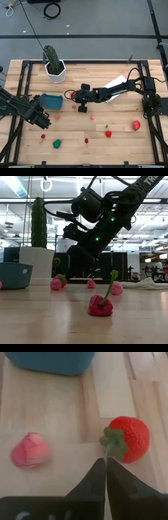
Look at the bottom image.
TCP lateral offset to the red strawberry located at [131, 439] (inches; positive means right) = 0.8
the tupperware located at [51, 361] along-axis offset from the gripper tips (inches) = 2.1
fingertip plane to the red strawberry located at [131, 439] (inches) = 0.6
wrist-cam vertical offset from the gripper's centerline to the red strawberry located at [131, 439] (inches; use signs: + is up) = 0.5
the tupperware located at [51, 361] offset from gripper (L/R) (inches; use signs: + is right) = -1.8
